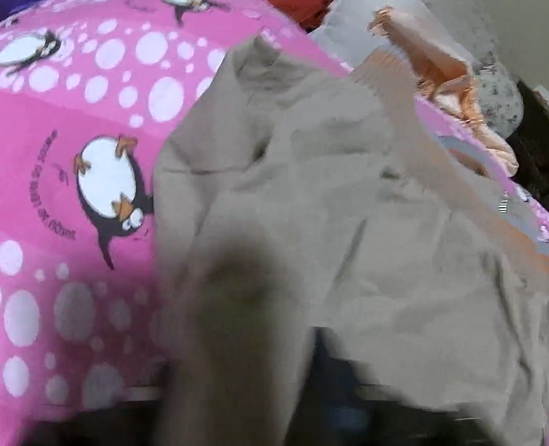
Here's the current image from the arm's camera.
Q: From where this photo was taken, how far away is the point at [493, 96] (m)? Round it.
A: 0.70
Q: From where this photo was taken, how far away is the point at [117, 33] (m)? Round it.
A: 0.13
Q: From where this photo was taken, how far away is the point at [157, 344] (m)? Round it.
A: 0.11
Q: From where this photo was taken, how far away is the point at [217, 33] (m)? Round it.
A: 0.15
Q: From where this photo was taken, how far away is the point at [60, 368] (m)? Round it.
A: 0.08
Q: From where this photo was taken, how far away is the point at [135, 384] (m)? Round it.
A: 0.10
